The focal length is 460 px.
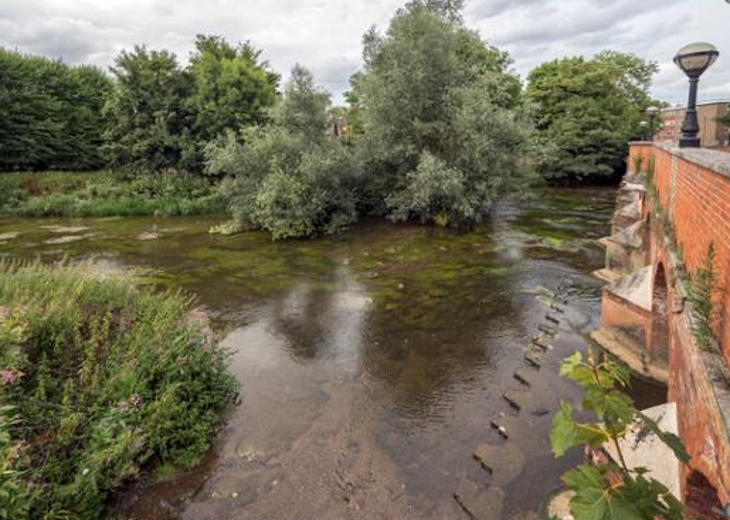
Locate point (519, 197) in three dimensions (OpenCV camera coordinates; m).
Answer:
(7.02, -2.84, 20.96)

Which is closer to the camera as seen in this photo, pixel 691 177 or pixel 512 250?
pixel 691 177

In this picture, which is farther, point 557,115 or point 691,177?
point 557,115

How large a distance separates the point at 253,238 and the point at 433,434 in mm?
11911

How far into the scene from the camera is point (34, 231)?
1416 cm

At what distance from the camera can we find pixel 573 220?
18.0 meters

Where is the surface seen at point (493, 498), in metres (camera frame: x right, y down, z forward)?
(1.15, 2.13, 4.16)

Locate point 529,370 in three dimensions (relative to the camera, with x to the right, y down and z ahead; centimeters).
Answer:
(235, 158, 664)

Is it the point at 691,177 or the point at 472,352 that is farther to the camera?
the point at 472,352

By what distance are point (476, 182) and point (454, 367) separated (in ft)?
34.3

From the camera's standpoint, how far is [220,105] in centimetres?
2189

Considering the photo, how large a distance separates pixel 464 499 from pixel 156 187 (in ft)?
68.5

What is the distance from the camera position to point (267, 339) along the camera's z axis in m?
7.89

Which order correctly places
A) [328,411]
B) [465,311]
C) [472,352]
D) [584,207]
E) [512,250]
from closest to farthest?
[328,411] → [472,352] → [465,311] → [512,250] → [584,207]

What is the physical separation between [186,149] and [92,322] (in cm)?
1851

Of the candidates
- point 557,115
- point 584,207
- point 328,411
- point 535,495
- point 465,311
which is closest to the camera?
point 535,495

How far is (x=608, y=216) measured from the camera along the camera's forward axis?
18901 mm

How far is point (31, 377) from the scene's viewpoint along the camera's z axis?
169 inches

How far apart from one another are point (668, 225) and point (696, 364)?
418 centimetres

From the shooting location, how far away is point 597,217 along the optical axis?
61.0ft

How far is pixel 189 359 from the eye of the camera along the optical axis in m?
5.16

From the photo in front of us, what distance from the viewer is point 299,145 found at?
16042mm

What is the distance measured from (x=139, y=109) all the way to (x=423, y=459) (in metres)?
22.6
